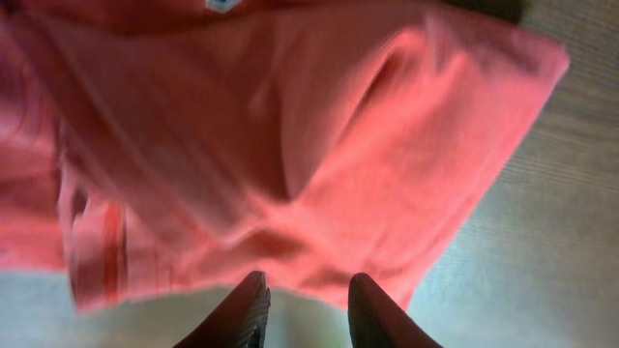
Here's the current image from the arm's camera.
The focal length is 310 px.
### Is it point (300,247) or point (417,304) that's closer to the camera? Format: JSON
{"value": "point (300,247)"}

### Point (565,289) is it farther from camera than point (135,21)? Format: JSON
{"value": true}

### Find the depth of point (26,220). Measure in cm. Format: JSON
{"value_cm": 12.9}

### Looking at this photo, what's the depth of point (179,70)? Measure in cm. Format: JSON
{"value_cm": 11.0}

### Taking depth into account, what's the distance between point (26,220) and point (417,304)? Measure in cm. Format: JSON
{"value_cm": 24.9}

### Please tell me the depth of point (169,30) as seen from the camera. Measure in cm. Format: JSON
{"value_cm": 11.3}

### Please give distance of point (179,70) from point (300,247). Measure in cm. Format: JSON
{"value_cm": 9.6}

